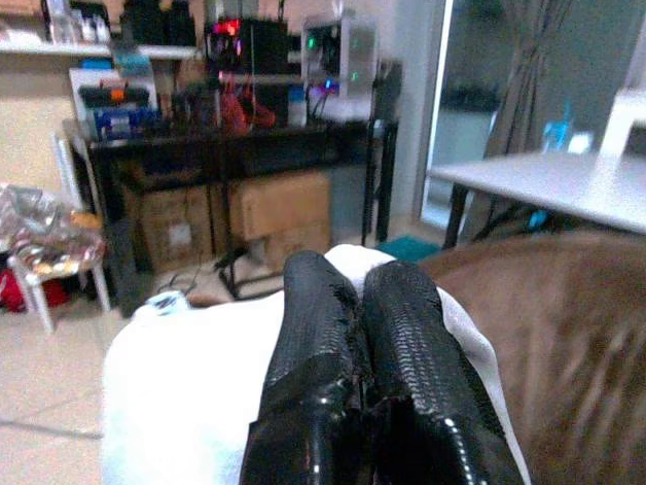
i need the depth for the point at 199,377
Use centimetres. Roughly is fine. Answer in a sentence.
The camera sees the point at 199,377 at a depth of 10 cm.
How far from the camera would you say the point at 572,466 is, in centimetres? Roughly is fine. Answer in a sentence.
The distance from the camera to the point at 572,466 is 56 cm.
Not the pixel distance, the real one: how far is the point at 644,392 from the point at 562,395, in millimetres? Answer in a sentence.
The point at 644,392 and the point at 562,395 sit about 91 mm from each other.
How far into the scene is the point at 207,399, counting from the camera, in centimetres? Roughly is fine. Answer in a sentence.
The estimated depth of the point at 207,399 from the camera is 9 cm.
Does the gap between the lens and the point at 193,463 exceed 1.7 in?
yes
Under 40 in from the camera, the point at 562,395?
yes
